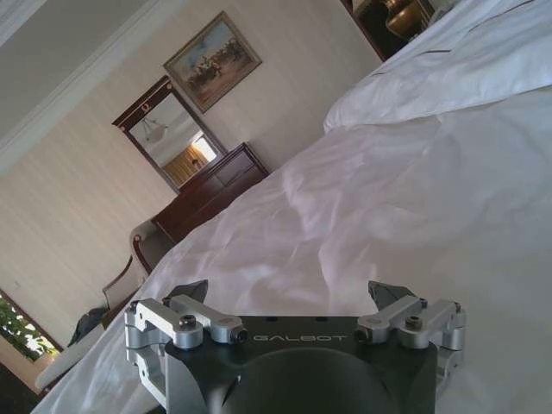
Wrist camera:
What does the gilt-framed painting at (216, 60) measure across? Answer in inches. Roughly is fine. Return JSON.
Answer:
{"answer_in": 31}
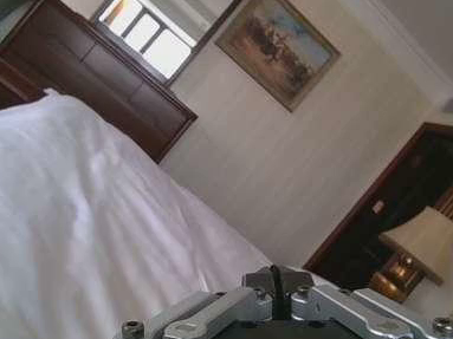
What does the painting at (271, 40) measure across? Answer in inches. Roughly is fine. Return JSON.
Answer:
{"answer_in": 31}
